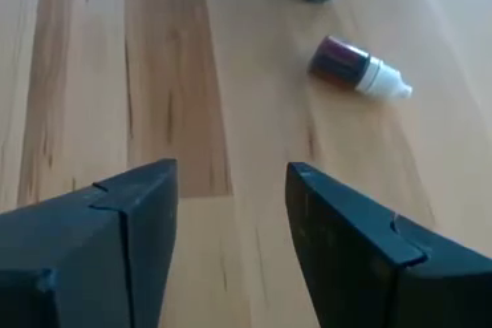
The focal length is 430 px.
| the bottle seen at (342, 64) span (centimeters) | 4.9 |
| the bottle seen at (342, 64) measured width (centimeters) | 1.8 |
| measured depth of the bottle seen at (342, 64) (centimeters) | 20.5 |
